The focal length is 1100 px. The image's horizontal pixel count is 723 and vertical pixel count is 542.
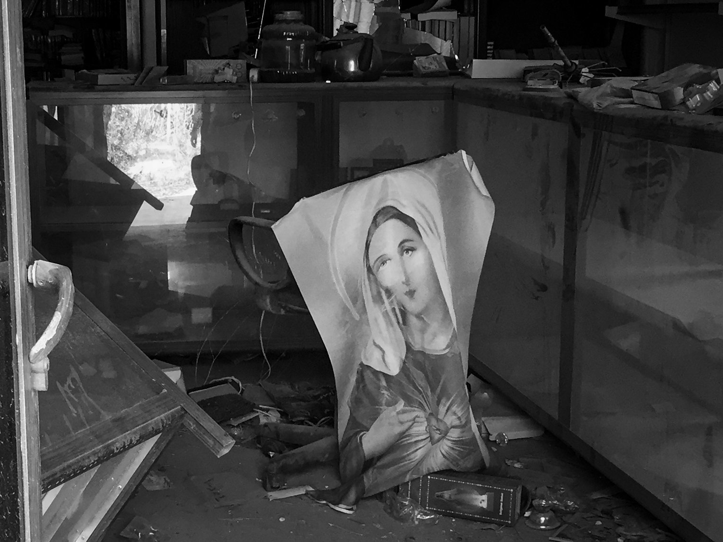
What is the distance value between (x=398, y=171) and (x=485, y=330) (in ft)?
3.17

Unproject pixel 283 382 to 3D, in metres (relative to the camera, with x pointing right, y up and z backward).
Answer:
(-0.25, -0.36, -3.55)

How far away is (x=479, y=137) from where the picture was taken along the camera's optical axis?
328 centimetres

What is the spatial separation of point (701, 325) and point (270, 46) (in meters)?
1.96

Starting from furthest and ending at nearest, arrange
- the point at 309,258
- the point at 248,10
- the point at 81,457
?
1. the point at 248,10
2. the point at 309,258
3. the point at 81,457

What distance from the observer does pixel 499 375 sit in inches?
127

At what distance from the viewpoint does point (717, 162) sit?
209 cm

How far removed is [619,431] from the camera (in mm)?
2522

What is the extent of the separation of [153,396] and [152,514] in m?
0.50

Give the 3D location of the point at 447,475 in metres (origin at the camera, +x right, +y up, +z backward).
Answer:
(0.19, -0.46, -2.54)

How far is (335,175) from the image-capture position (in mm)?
3579

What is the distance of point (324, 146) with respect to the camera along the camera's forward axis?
3.55 meters

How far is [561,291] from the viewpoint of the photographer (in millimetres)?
2734

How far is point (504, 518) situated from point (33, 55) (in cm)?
418

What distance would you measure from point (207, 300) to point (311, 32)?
0.98 meters

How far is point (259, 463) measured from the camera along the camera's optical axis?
9.31ft

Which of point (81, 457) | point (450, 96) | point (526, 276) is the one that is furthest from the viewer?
point (450, 96)

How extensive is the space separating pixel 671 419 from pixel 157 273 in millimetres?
1873

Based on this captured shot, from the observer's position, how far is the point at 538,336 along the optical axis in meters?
2.91

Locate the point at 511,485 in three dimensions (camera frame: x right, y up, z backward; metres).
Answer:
(0.33, -0.47, -2.49)

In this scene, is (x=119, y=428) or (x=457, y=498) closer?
(x=119, y=428)

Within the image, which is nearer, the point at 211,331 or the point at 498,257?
the point at 498,257

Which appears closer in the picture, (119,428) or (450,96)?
(119,428)
